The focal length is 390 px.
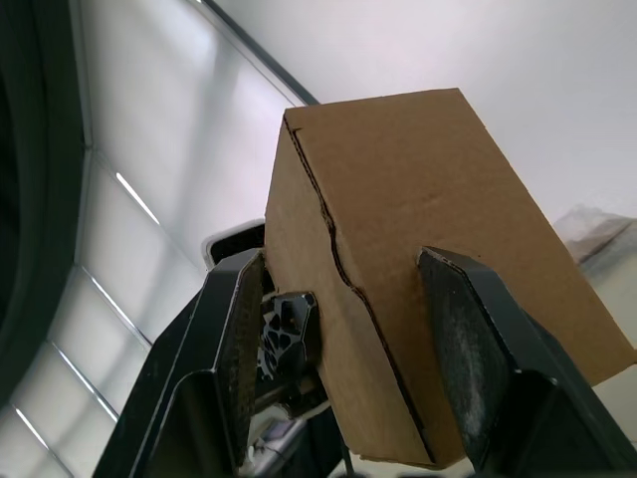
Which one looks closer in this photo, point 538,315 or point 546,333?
point 546,333

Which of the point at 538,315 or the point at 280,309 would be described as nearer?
the point at 538,315

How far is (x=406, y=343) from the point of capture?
9.3 cm

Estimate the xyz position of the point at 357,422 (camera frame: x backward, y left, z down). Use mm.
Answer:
(-124, -12, 59)

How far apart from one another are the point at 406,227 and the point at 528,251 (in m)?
0.04

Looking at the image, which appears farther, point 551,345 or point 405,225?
point 405,225

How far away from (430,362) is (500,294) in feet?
0.09

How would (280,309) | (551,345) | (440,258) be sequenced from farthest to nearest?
(280,309) → (440,258) → (551,345)

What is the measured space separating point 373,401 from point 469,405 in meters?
0.04

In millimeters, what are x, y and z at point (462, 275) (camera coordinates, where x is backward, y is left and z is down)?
(-77, -28, 8)

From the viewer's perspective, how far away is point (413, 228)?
0.11 meters

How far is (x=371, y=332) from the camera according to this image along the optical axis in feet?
0.32

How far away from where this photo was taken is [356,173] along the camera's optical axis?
4.34 inches

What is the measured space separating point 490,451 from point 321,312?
6.8 centimetres

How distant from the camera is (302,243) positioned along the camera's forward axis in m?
0.13

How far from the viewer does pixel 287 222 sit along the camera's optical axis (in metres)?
0.14

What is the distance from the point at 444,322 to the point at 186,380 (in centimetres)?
5.5

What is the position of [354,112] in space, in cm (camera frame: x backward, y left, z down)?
(-11.7, -1.0, -3.7)

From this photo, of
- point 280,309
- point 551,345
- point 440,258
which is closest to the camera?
point 551,345

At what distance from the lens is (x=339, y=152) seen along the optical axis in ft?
0.36

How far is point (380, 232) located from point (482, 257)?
2.9 cm

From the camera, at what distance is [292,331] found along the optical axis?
5.45 inches

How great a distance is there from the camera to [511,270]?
0.352 feet
